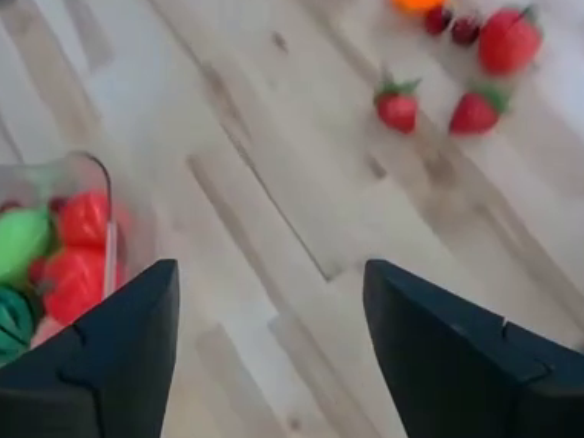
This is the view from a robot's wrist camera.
The camera is separated from the spot at 77,104 by 45.1 centimeters.
The segment joining the spot at 583,212 and the spot at 279,13 has a length of 29.2 centimeters.
The camera is separated from the spot at 255,172 by 42.0 centimeters.
Looking through the camera, the spot at 279,13 is about 44.6 centimeters away.
The z-distance from the camera to the spot at 428,75 is 41.9 centimeters.
The range from the camera to the spot at 514,250 is 38.7 centimeters.
From the viewpoint of this photo, the spot at 440,127 is 41.0 centimeters away.
